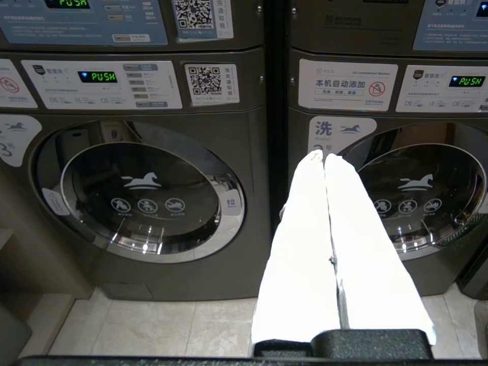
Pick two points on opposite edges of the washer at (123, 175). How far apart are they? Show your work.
Physical span ≈ 63.3 cm
Endpoints: (14, 177), (267, 174)
Apparent span = √((267 − 14)² + (177 − 174)²) = 253 px
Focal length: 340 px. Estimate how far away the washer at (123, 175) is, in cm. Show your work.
Depth = focal length × physical span ÷ apparent span = 340 × 63.3 ÷ 253 = 85.1 cm
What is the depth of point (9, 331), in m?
1.071
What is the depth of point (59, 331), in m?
1.221
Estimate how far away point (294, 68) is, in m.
0.665
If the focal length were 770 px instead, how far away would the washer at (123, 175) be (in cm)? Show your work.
Depth = focal length × physical span ÷ apparent span = 770 × 63.3 ÷ 253 = 192.7 cm
